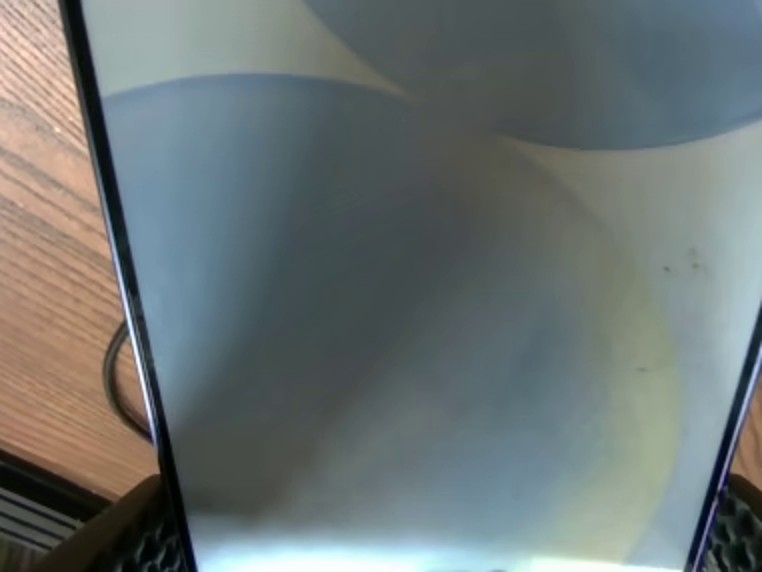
### wrist view, fingers at the phone at <457, 133>, up or down?
(A) up (B) down
(A) up

### By how much, and which way, is the phone at <457, 133> off to the side of the gripper? I need it in millimeters.
4 millimetres to the right

### What's the distance to the phone at <457, 133> from the camera position?
(A) 117 millimetres (B) 64 millimetres
(B) 64 millimetres

